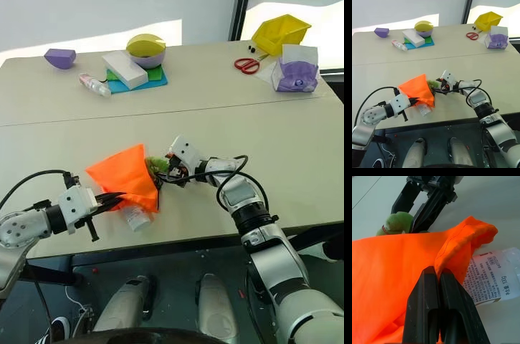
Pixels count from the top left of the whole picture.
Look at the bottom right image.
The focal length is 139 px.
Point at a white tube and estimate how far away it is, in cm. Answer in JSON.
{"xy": [500, 278], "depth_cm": 11.3}
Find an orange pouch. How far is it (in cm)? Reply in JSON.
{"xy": [390, 281], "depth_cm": 12.0}
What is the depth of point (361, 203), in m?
0.353
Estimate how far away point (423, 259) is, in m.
0.119
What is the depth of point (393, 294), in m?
0.113
